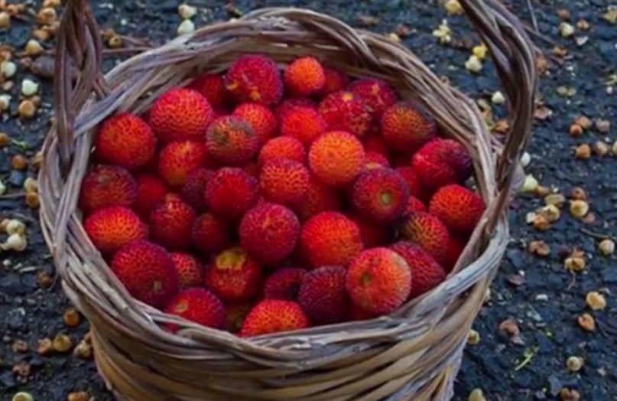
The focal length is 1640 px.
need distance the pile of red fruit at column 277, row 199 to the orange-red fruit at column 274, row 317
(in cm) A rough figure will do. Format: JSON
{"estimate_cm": 6}

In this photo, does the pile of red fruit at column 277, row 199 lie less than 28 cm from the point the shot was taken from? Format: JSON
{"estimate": false}

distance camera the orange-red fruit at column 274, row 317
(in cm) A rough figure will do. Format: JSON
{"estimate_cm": 63}

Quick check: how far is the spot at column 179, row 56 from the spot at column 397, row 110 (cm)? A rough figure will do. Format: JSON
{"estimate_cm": 10}

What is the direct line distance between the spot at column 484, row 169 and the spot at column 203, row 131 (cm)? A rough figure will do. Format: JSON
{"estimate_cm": 12}

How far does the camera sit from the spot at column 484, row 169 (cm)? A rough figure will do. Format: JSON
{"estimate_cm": 68}

